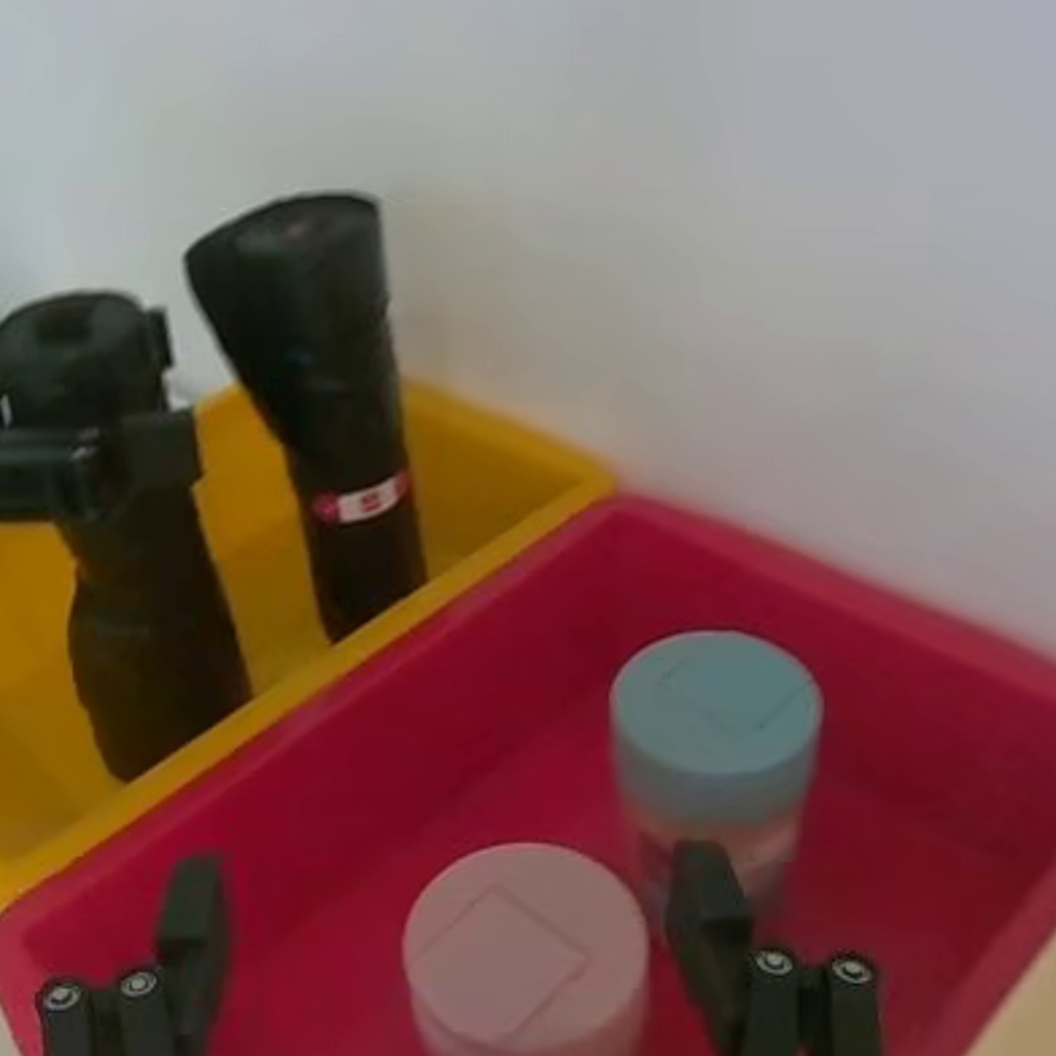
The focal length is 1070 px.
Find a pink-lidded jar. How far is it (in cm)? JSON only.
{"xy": [523, 954], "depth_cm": 21.1}
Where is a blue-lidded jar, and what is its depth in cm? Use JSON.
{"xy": [717, 731], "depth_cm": 24.9}
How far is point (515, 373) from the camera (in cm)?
38.5
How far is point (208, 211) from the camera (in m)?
0.49
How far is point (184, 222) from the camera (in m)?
0.51
